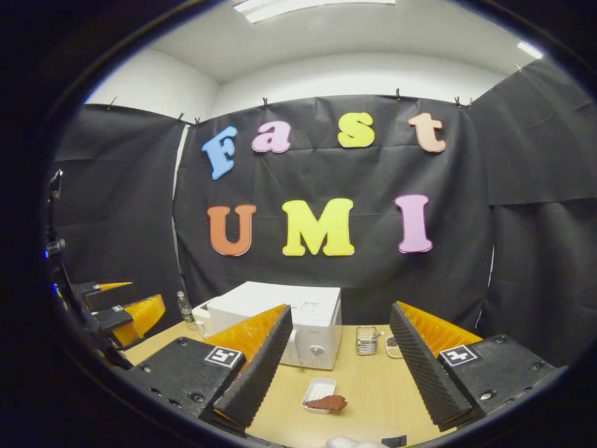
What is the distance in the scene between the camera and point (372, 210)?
91.1 centimetres

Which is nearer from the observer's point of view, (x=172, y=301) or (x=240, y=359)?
(x=240, y=359)

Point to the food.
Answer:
(326,402)

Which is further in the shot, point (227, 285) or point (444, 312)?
point (227, 285)

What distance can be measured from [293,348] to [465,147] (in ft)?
4.235

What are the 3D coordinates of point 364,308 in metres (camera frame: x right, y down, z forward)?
(0.318, 0.488, 0.881)

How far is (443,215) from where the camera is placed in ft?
2.542

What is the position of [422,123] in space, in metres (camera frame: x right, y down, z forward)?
(0.643, -0.642, 0.803)

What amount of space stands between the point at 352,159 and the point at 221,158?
76.5 centimetres

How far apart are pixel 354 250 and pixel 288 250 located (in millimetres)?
337

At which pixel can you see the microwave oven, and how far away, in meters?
(316, 333), 0.458 meters

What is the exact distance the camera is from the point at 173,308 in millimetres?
963

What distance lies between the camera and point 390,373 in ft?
1.338

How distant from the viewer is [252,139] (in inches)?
42.24

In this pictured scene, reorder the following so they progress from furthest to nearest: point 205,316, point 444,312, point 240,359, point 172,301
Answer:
point 172,301 > point 444,312 > point 205,316 > point 240,359

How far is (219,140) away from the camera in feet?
3.547

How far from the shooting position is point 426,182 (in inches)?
31.54

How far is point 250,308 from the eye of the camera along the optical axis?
1.844 feet

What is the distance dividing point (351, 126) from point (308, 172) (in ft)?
1.230
